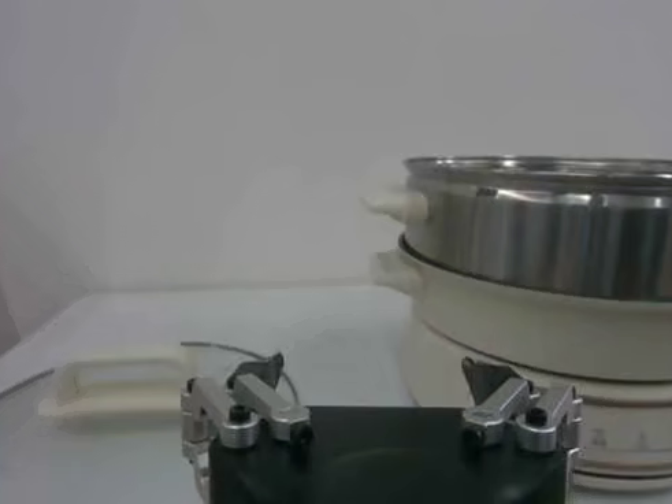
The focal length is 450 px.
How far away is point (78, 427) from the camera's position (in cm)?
40.6

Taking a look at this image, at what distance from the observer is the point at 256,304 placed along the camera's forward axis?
0.675 m

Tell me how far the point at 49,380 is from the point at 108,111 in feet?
1.232

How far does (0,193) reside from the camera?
2.234 feet

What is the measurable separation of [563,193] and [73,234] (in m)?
0.697

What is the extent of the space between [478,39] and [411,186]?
42.6cm

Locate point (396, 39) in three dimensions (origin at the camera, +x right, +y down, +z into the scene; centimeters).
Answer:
(8.9, -31.0, 65.3)

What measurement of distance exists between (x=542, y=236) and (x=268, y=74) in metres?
0.505

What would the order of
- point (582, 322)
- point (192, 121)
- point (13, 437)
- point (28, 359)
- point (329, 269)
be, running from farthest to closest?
point (329, 269) → point (192, 121) → point (28, 359) → point (13, 437) → point (582, 322)

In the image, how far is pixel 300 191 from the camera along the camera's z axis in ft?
2.325

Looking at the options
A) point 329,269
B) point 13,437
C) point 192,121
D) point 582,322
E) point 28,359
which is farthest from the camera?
point 329,269

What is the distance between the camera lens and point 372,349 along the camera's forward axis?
53.2 centimetres

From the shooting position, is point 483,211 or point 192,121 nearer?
point 483,211

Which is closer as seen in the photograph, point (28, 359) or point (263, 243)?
point (28, 359)

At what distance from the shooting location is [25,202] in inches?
27.03

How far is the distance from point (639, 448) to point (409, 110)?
0.538 metres

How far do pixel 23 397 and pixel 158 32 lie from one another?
48.2 cm

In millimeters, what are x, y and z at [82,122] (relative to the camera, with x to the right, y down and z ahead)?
(-361, -184, 657)

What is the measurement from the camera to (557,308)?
0.902ft

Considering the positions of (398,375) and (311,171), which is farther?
(311,171)

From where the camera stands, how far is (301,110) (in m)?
0.672

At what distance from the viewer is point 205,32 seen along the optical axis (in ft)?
2.072

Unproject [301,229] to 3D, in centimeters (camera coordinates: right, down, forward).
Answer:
(-5.4, -3.6, 72.7)
